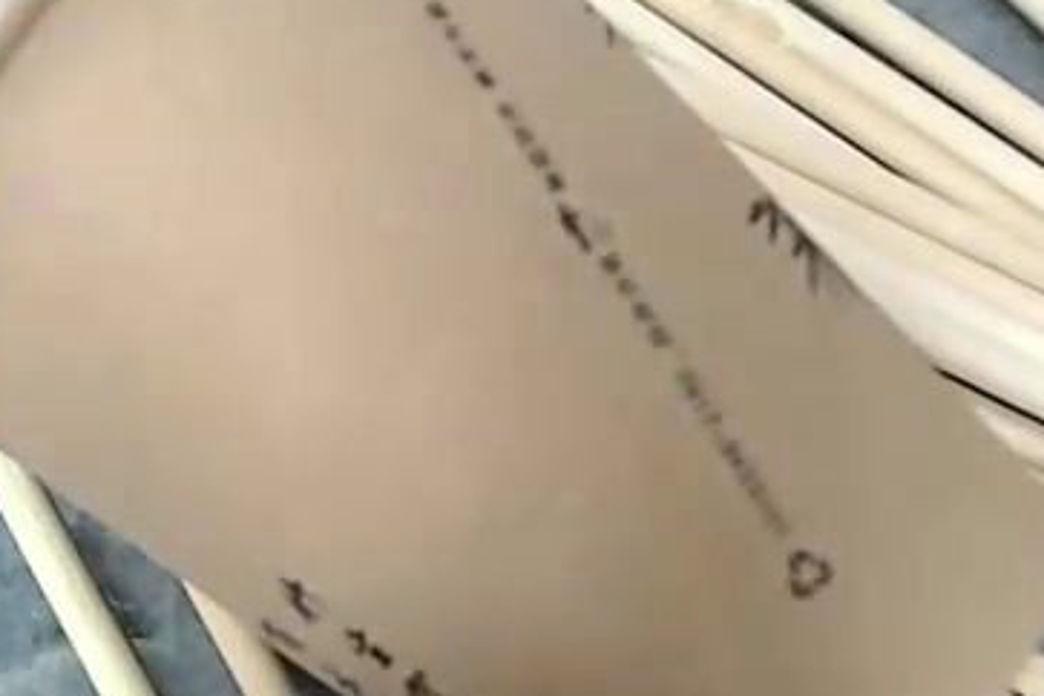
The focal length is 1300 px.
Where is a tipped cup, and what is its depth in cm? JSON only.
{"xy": [481, 360], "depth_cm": 9.9}
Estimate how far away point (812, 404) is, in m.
0.102
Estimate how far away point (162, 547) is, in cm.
11.4
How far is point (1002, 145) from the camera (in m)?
0.173
